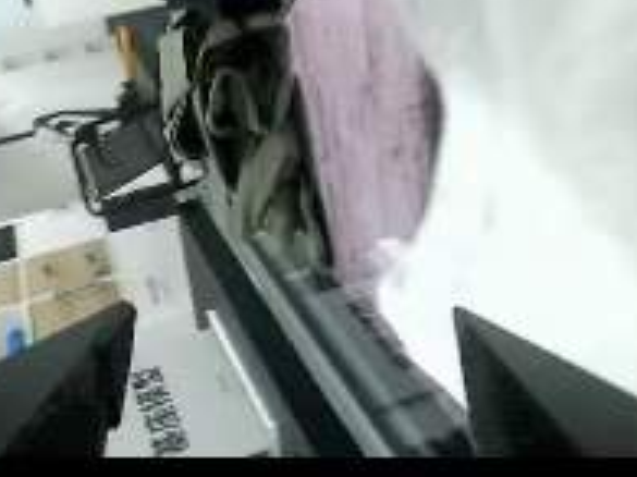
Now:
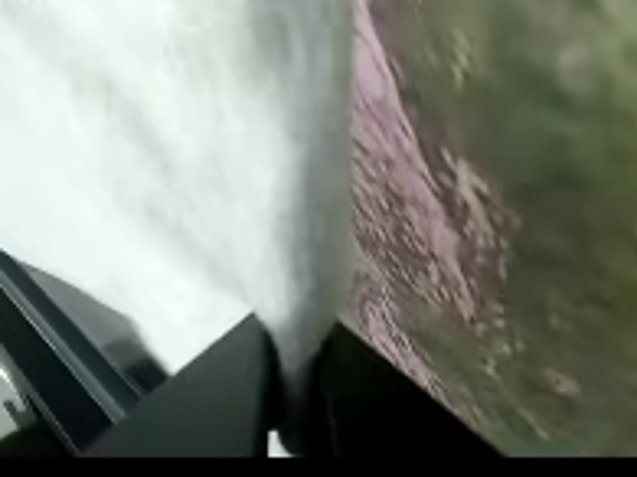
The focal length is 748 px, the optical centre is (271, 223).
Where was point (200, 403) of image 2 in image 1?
on the gripper
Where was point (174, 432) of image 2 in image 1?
on the gripper
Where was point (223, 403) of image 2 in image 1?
on the gripper
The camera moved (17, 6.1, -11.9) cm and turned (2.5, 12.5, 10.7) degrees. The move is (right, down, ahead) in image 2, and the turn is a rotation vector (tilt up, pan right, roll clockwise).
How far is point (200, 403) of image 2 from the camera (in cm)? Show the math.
Match in image 1: it moves with the camera, so can't triangulate
Depth by eye ≈ 11.1 cm
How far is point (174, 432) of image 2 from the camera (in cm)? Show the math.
Match in image 1: it moves with the camera, so can't triangulate
Depth by eye ≈ 10.2 cm
